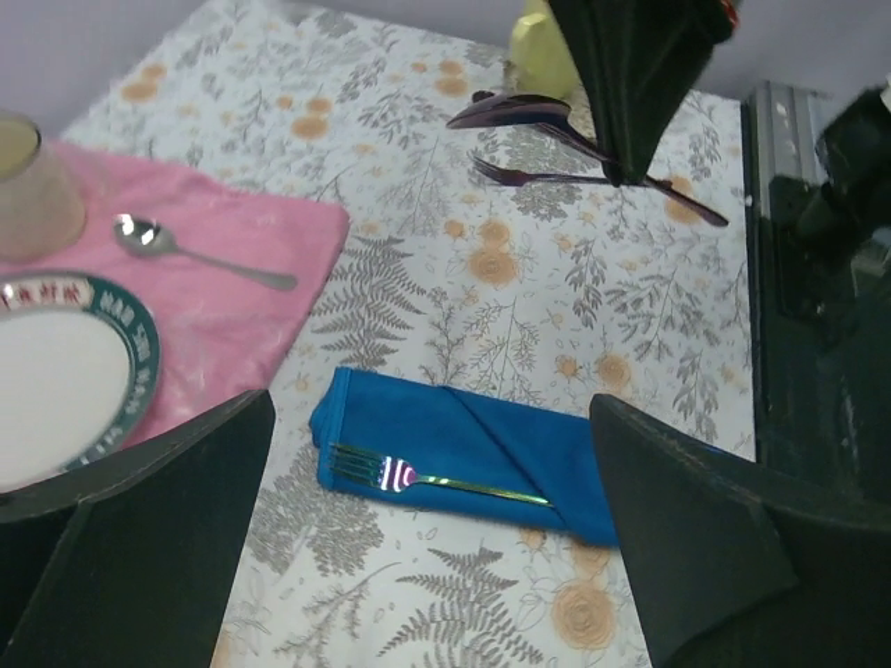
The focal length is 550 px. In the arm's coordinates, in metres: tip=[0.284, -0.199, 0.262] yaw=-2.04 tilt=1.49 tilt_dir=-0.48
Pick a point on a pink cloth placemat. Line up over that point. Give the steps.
Pink cloth placemat: pixel (227, 327)
Where the gripper would land: (414, 583)
Offset right in the picture ≈ -0.152 m
Offset up in the picture ≈ 0.183 m
Picture right, in the arm's axes = (cos(yaw), sin(yaw)) = (cos(-2.04), sin(-2.04)) = (-0.452, -0.892)
Picture up, in the arm's axes = (-sin(yaw), cos(yaw)) = (0.892, -0.452)
Move = offset right × picture right + offset up × picture up = -0.152 × (-0.452, -0.892) + 0.183 × (0.892, -0.452) = (0.232, 0.053) m
New position = tip + move = (0.284, -0.199) + (0.232, 0.053) = (0.516, -0.146) m
Distance to move = √(0.232² + 0.053²) = 0.238 m
Lined up before the move (within 0.02 m)? 0.238 ≥ 0.02, so no
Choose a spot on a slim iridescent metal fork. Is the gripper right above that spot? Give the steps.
Slim iridescent metal fork: pixel (372, 469)
Where the gripper would land: (414, 583)
Offset right in the picture ≈ -0.030 m
Offset up in the picture ≈ 0.069 m
Picture right, in the arm's axes = (cos(yaw), sin(yaw)) = (cos(-2.04), sin(-2.04)) = (-0.452, -0.892)
Picture up, in the arm's axes = (-sin(yaw), cos(yaw)) = (0.892, -0.452)
Move = offset right × picture right + offset up × picture up = -0.030 × (-0.452, -0.892) + 0.069 × (0.892, -0.452) = (0.075, -0.004) m
New position = tip + move = (0.284, -0.199) + (0.075, -0.004) = (0.359, -0.203) m
Distance to move = √(0.075² + (-0.004)²) = 0.075 m
Lined up (within 0.02 m)? 0.075 ≥ 0.02, so no
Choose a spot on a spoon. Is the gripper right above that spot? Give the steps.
Spoon: pixel (141, 237)
Where the gripper would land: (414, 583)
Offset right in the picture ≈ -0.241 m
Offset up in the picture ≈ 0.267 m
Picture right, in the arm's axes = (cos(yaw), sin(yaw)) = (cos(-2.04), sin(-2.04)) = (-0.452, -0.892)
Picture up, in the arm's axes = (-sin(yaw), cos(yaw)) = (0.892, -0.452)
Move = offset right × picture right + offset up × picture up = -0.241 × (-0.452, -0.892) + 0.267 × (0.892, -0.452) = (0.347, 0.094) m
New position = tip + move = (0.284, -0.199) + (0.347, 0.094) = (0.631, -0.105) m
Distance to move = √(0.347² + 0.094²) = 0.360 m
Lined up (within 0.02 m)? 0.360 ≥ 0.02, so no
